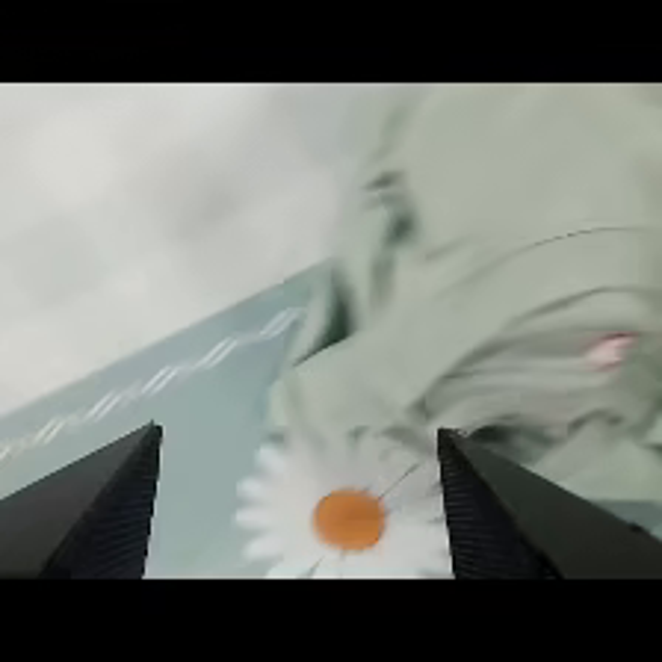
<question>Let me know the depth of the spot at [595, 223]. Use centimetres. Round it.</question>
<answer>About 33 centimetres.</answer>
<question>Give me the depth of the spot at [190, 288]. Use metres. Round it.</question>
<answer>About 0.35 metres.</answer>
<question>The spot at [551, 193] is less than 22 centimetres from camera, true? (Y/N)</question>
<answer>N.</answer>
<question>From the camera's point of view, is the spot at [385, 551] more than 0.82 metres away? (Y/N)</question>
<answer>N.</answer>
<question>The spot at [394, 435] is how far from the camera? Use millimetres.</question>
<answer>About 362 millimetres.</answer>
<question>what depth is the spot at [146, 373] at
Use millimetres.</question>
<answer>About 363 millimetres.</answer>
